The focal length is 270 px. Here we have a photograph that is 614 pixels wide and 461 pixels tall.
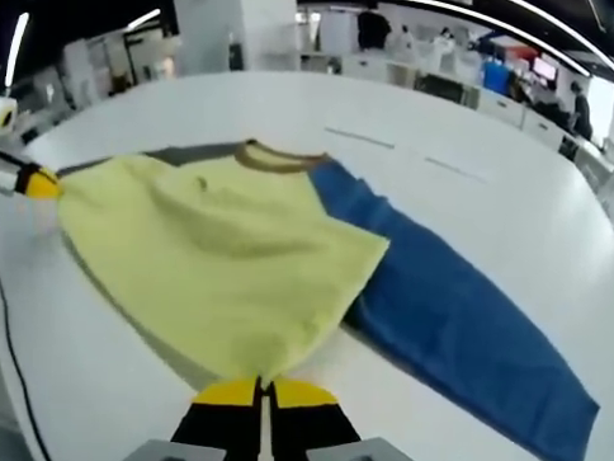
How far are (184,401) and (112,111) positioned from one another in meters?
1.211

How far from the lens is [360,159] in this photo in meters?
0.368

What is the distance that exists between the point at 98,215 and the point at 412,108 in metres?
0.708

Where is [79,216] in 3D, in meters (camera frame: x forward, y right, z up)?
(0.228, -0.257, 0.025)

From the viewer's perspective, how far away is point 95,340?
0.151 m

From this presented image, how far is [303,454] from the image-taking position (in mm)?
54

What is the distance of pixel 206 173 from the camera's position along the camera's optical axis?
334 millimetres

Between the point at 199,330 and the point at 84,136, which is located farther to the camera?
the point at 84,136

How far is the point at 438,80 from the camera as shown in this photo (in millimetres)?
2491

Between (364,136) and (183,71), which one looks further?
(183,71)

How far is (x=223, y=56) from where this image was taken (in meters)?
2.355

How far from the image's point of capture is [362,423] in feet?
0.415

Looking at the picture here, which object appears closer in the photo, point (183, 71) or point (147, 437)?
point (147, 437)

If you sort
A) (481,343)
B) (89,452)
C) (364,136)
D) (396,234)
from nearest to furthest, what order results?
(89,452)
(481,343)
(396,234)
(364,136)

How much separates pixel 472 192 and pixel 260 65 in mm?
2789

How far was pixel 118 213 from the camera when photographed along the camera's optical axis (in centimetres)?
24.4

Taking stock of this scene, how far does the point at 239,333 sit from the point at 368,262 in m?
0.105

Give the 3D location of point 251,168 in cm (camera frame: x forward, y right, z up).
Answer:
(33.9, -7.0, 8.2)

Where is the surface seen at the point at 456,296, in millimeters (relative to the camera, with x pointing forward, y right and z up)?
(194, 125, -50)

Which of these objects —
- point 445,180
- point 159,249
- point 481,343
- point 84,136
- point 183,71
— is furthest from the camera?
point 183,71

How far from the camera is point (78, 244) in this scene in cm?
20.7

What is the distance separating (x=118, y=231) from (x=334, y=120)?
16.66 inches

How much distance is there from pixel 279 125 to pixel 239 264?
0.359 metres
